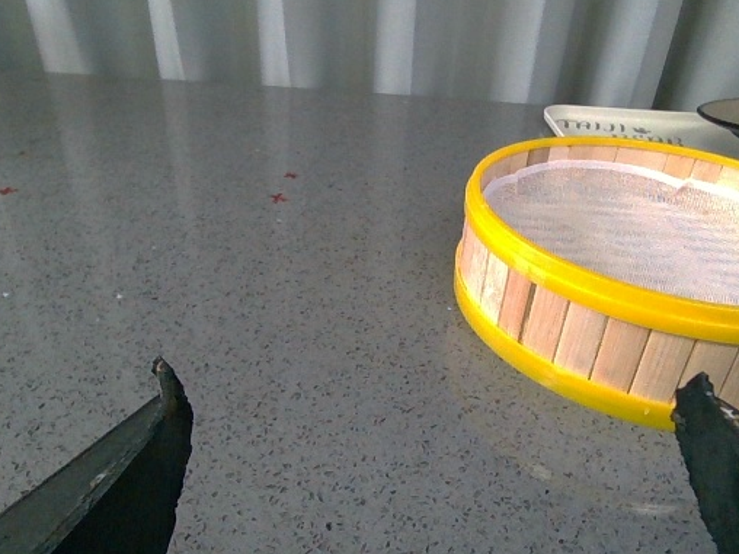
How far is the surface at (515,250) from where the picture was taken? 26.9 centimeters
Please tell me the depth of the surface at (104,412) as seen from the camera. 25.4 centimeters
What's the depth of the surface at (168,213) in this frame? 42.9 centimeters
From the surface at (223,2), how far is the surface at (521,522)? 71.0 centimeters
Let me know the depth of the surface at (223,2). 72.4 centimeters
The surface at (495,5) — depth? 69.8 centimeters
